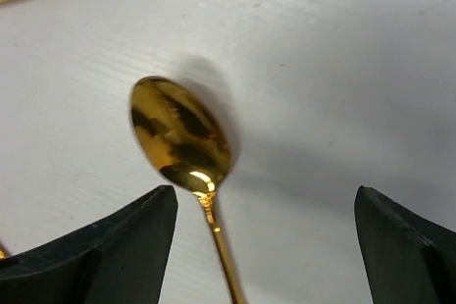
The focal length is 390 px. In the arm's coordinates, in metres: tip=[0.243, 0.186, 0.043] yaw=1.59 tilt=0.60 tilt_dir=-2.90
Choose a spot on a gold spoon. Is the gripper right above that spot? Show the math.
Gold spoon: at (180, 136)
Where the gripper would land: (277, 159)
Error right in the image: about -0.037 m
Error up in the image: about 0.019 m
Image right, in the arm's axes = (cos(yaw), sin(yaw)) = (cos(1.59), sin(1.59)) = (-0.019, 1.000)
Image up, in the arm's axes = (-sin(yaw), cos(yaw)) = (-1.000, -0.019)
Move = error right * image right + error up * image up = -0.037 * (-0.019, 1.000) + 0.019 * (-1.000, -0.019) = (-0.018, -0.037) m
Goal = tip + move = (0.243, 0.186) + (-0.018, -0.037) = (0.225, 0.149) m
Distance to move = sqrt((-0.018)^2 + (-0.037)^2) = 0.041 m
Lined up (within 0.02 m)? 0.041 >= 0.02, so no
